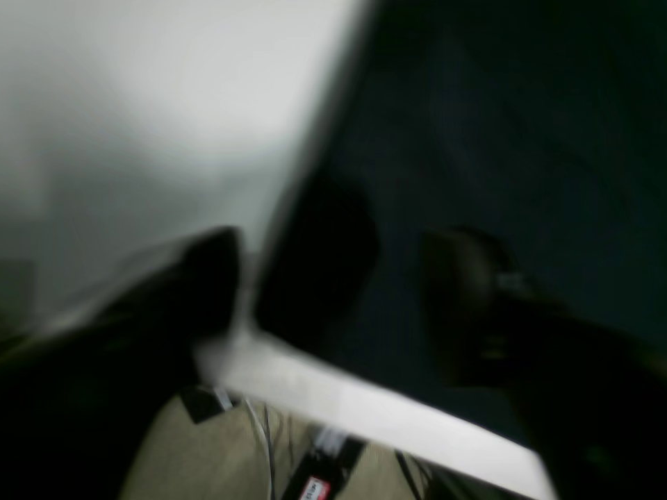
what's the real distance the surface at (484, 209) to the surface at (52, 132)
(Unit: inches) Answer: It comes to 5.9 inches.
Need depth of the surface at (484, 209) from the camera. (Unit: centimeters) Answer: About 14.1 centimeters.
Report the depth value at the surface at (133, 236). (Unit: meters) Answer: Roughly 0.126 meters.
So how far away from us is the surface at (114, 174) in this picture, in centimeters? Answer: Approximately 12.5 centimeters.
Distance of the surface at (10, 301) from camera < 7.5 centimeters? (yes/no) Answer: no
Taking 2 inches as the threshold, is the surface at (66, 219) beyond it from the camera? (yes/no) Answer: yes
